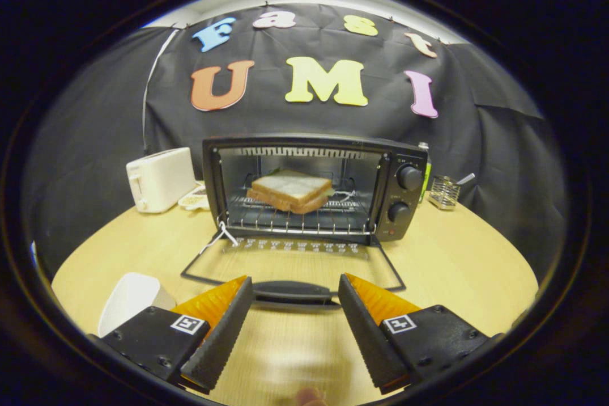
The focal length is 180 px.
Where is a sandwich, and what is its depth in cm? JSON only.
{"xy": [290, 191], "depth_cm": 26.8}
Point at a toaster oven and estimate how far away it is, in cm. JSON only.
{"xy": [315, 187], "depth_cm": 27.7}
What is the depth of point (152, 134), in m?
0.617
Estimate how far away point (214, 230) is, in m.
0.331
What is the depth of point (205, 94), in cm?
57.9
